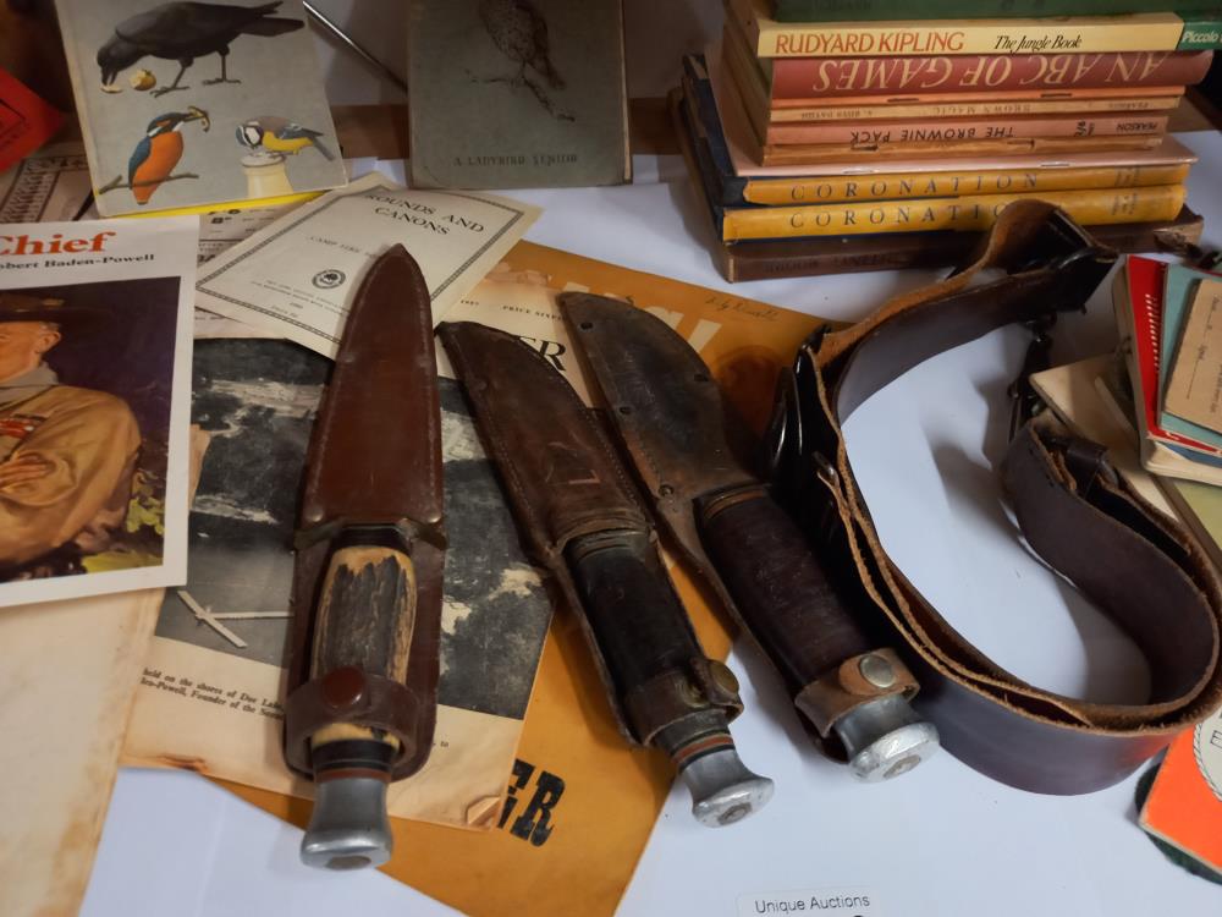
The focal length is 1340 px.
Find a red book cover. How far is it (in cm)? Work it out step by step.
Pixel: (985, 73)
Edges: (772, 77), (1209, 66)
Apparent size = √((1209 - 772)² + (77 - 66)²) = 437 px
Physical size ≈ 18.8 cm
Distance = focal length · physical size / apparent size = 1340 · 18.8 / 437 = 57.6 cm
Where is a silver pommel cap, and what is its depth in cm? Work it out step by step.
Pixel: (885, 739)
Edges: (841, 741), (936, 736)
Apparent size = √((936 - 841)² + (741 - 736)²) = 95 px
Physical size ≈ 3.2 cm
Distance = focal length · physical size / apparent size = 1340 · 3.2 / 95 = 45.1 cm
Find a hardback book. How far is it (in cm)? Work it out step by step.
Pixel: (879, 245)
Edges: (710, 223), (1198, 241)
Apparent size = √((1198 - 710)² + (241 - 223)²) = 488 px
Physical size ≈ 23.0 cm
Distance = focal length · physical size / apparent size = 1340 · 23.0 / 488 = 63.2 cm
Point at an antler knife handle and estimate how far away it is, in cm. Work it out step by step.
Pixel: (346, 688)
Edges: (343, 867), (370, 544)
Apparent size = √((370 - 343)² + (867 - 544)²) = 324 px
Physical size ≈ 10.5 cm
Distance = focal length · physical size / apparent size = 1340 · 10.5 / 324 = 43.4 cm
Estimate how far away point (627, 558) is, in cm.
49.5
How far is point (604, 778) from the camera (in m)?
0.466
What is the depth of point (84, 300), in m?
0.582
